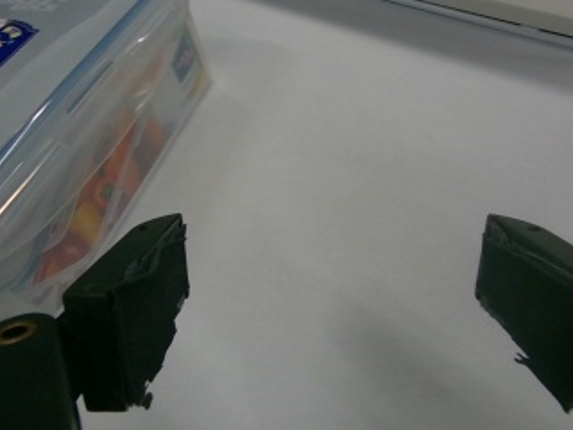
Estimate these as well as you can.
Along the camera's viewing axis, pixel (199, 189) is 7.5 inches out.
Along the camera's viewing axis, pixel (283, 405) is 5.2 inches out.
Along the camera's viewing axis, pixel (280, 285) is 6.2 inches out.
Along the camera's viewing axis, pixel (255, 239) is 6.7 inches out.
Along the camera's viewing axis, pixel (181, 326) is 6.1 inches out.
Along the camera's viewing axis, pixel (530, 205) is 6.3 inches out.
